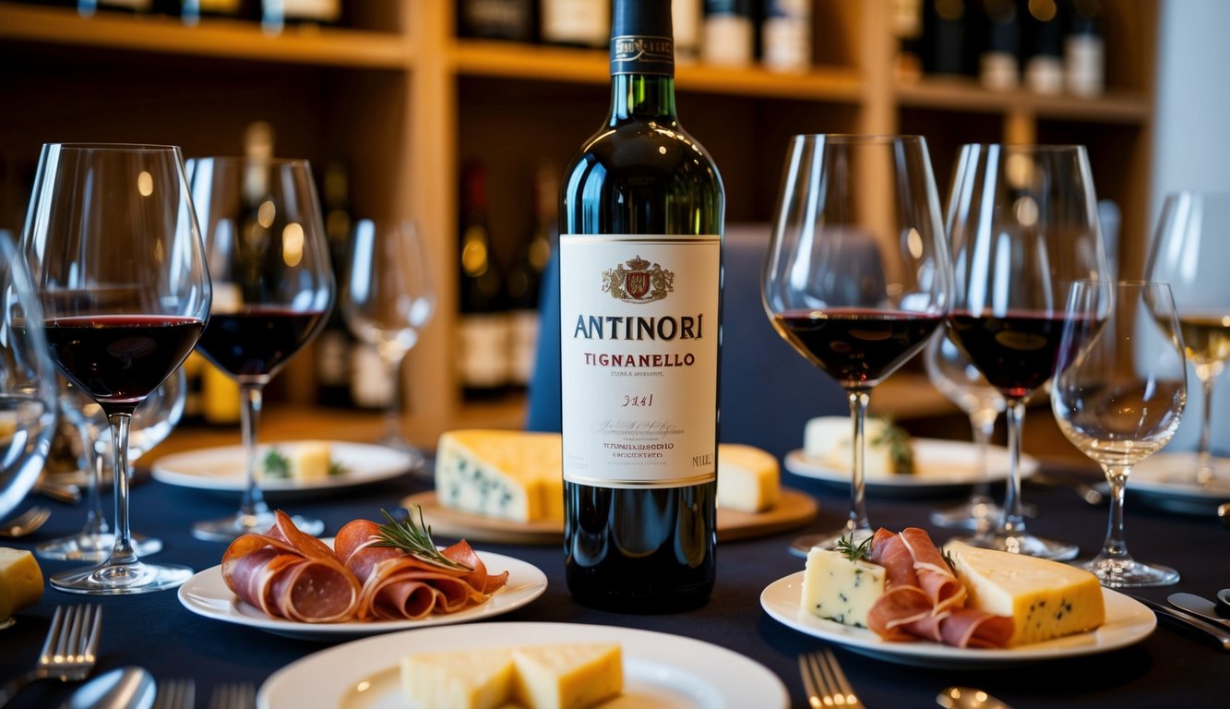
Roughly how far is the plate of cheese near (532, 491) from the wine glass near (118, 303) in the actual scene in centimeters? Roughly is fine. Digits only.
29
Compute the depth of the wine glass near (118, 303) in camera coordinates. (in centimeters) Roughly is fine. Digits only.
106
Tell me: the plate of cheese near (532, 491) or the blurred wine bottle on shelf near (335, 325), which is nearer the camera?
plate of cheese
Give the 3D distance separating the white plate near (949, 656) and the blurred wine bottle on shelf near (335, 325). (in centimeters) Roughly is fine. Digits only.
140
Depth to the wine bottle near (480, 297), please. (in centimeters) Roughly is fine. Digits only.
240
Between the wine bottle near (480, 297) and the surface at (139, 185), what's the distance in centimeters? Roughly is fine. Digits only.
135
the surface at (139, 185) further from lens than the surface at (1155, 42)
True or false?
False.
Give the depth of the white plate near (949, 656) relative to the camera. (in centimeters) Roughly is fine. Digits only.
90
